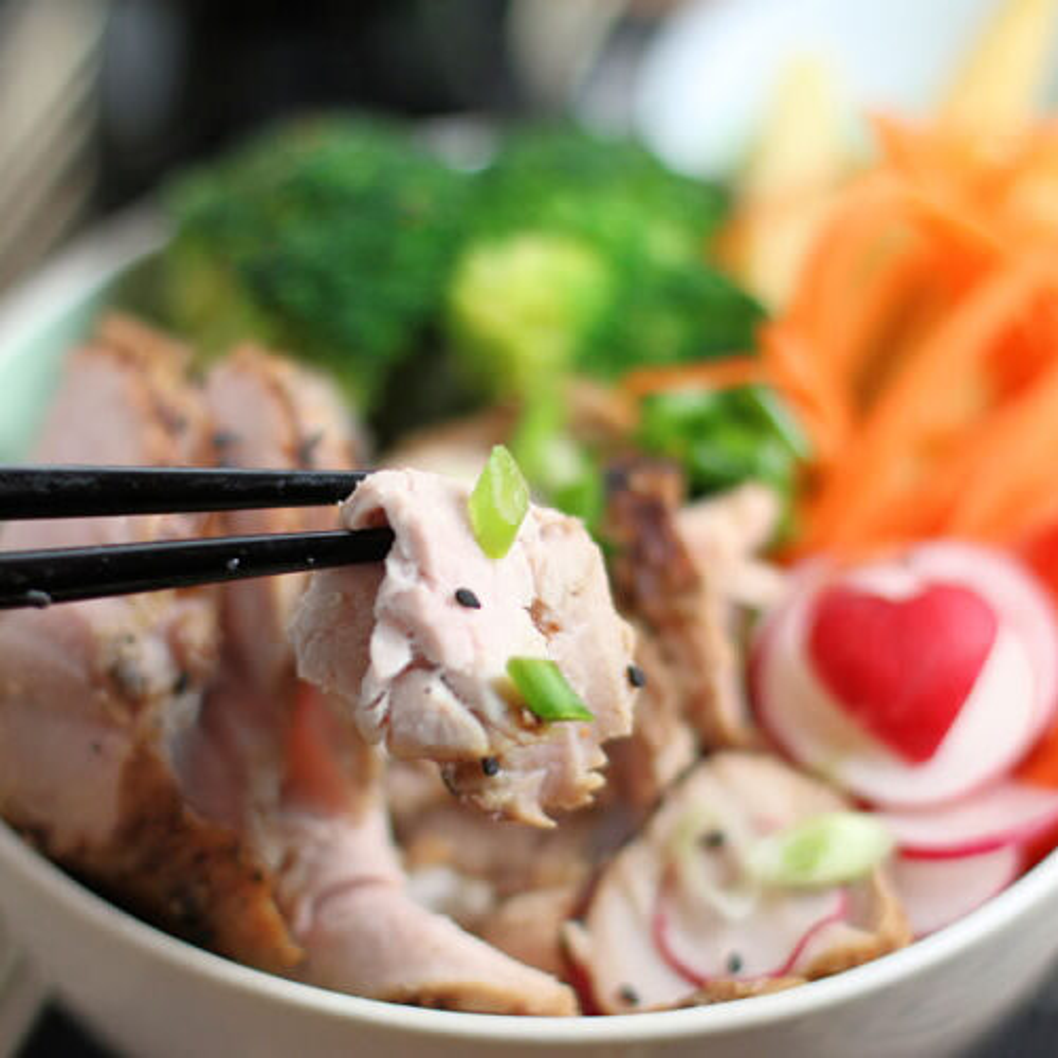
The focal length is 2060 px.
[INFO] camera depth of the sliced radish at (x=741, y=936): 0.276 m
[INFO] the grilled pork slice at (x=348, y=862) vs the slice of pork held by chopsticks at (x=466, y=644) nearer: the slice of pork held by chopsticks
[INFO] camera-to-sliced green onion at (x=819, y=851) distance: 0.279 m
